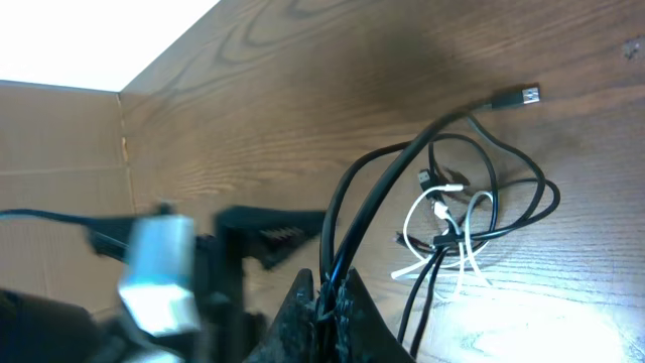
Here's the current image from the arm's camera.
Query: Am I right that the surface at (539, 85) is closer to the camera than the surface at (268, 169), or not? (Y/N)
Result: Y
Query: Which is closest to the camera between the surface at (249, 29) and the surface at (37, 346)? Tell me briefly.
Result: The surface at (37, 346) is nearer the lens.
Query: how far apart the surface at (249, 29) and the surface at (268, 169)
A rough figure will do. Tell me briefly.
Result: Just about 9 inches.
Query: Could you estimate how much farther the surface at (466, 259) is from the camera than the surface at (587, 16)? A rough figure will do. Tell me briefly.
Result: The gap is 3 inches.
Query: Can you estimate how far the surface at (620, 334) is from the surface at (539, 85)? A rough figure will do. Tell me briefly.
Result: Around 9 inches.
